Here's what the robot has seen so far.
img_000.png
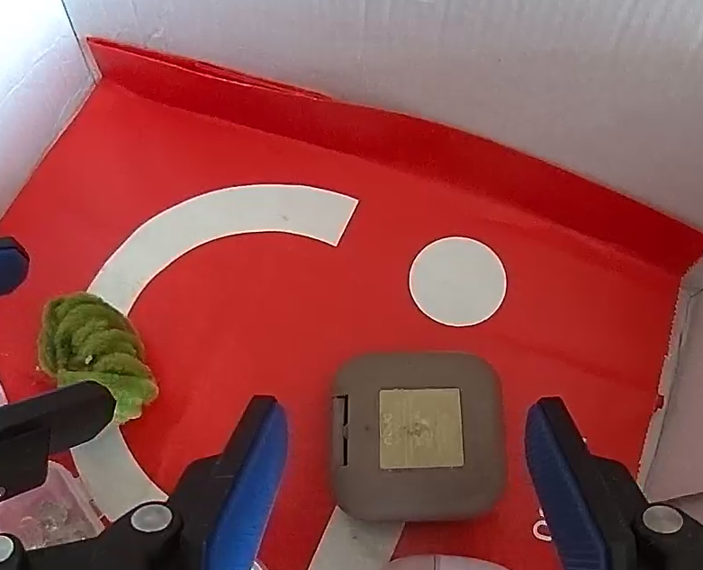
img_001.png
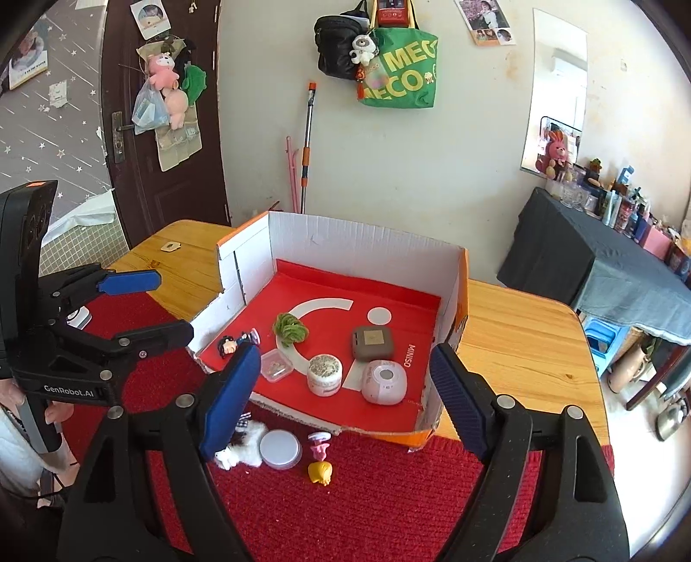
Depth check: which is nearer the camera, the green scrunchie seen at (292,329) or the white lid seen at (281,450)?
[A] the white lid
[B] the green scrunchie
[A] the white lid
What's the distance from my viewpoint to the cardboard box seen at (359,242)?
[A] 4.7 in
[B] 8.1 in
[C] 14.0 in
[C] 14.0 in
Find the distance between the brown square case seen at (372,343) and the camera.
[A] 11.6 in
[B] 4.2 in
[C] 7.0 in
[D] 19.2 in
[A] 11.6 in
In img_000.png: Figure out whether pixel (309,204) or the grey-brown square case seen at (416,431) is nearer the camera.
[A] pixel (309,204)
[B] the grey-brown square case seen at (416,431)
[B] the grey-brown square case seen at (416,431)
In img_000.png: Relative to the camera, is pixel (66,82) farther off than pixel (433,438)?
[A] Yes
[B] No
[A] Yes
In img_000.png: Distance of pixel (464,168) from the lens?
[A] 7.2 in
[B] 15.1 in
[A] 7.2 in
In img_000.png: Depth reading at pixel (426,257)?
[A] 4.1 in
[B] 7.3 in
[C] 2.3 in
[B] 7.3 in
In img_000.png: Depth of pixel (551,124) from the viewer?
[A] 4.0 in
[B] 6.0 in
[B] 6.0 in
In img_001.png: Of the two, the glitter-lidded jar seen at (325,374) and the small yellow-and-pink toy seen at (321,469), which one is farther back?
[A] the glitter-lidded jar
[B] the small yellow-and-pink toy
[A] the glitter-lidded jar
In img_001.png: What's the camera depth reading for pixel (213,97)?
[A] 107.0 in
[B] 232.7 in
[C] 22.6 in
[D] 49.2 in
[D] 49.2 in
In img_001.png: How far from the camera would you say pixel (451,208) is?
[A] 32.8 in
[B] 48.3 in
[B] 48.3 in
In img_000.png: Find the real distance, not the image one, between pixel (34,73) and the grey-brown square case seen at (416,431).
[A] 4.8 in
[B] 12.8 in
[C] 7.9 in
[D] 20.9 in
[C] 7.9 in
